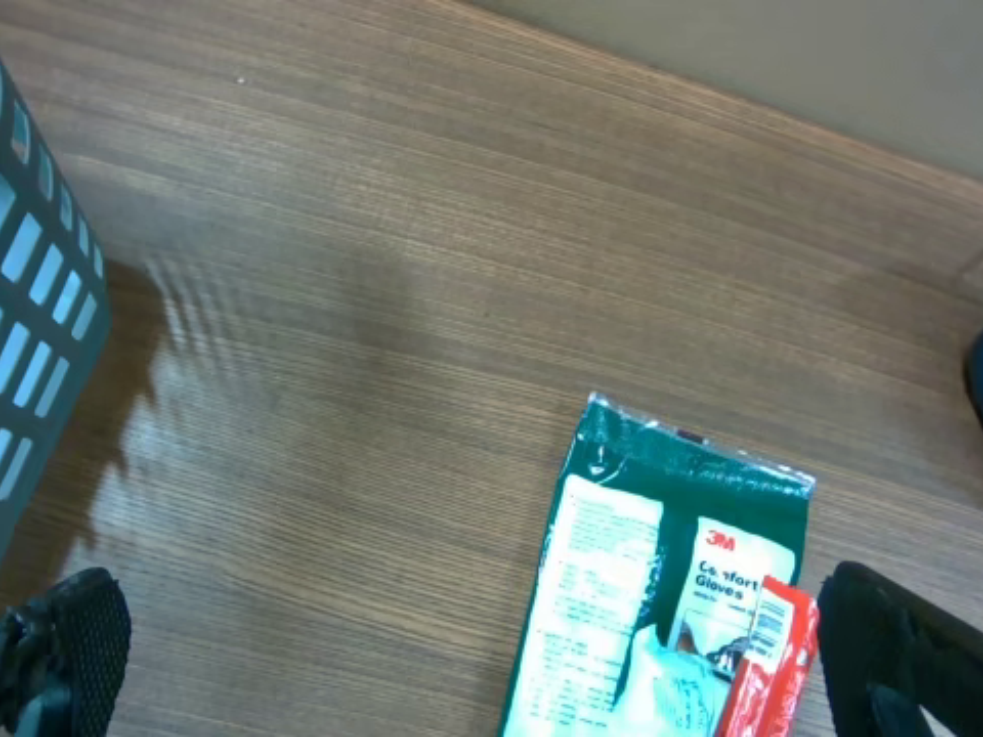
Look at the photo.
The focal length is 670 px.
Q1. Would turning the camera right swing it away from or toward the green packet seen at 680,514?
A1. toward

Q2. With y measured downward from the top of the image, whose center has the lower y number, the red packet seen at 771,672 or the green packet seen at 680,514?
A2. the green packet

